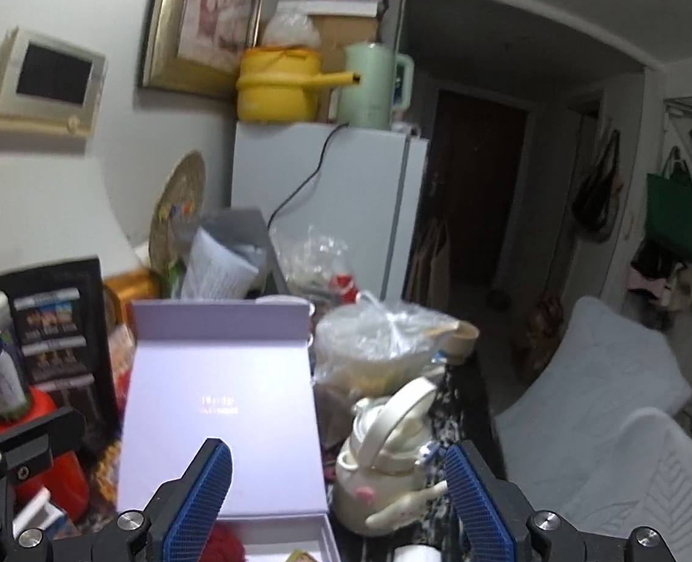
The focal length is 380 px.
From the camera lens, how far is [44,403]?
0.924 feet

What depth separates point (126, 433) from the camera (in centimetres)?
33.5

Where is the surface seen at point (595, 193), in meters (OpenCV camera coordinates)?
(1.365, -0.542, 1.715)

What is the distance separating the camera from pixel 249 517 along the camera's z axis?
0.307 m

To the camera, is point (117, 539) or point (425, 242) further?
point (425, 242)

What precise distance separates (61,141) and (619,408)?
109.4cm

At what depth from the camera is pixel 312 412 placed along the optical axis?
0.406 metres

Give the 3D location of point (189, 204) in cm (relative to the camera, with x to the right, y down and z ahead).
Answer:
(-30.7, -16.1, 69.4)

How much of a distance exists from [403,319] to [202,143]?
2.560 ft

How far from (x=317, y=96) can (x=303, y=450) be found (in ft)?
2.931

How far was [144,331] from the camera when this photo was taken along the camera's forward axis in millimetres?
421

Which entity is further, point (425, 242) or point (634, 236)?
point (634, 236)

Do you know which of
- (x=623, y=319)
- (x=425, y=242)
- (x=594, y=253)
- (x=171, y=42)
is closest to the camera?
(x=171, y=42)

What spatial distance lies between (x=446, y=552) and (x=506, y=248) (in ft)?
11.840

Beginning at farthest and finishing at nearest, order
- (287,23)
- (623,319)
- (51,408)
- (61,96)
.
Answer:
(287,23), (623,319), (61,96), (51,408)

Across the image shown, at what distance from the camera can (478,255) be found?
3690mm

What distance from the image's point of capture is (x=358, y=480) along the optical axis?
327 mm

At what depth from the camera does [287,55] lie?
32.16 inches

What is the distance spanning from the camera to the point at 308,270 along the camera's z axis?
0.711 metres

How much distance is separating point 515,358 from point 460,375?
1.850m

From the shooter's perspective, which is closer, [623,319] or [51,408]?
[51,408]

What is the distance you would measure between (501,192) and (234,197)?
3136 mm

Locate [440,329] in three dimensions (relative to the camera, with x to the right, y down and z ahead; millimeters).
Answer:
(117, 58, 450)
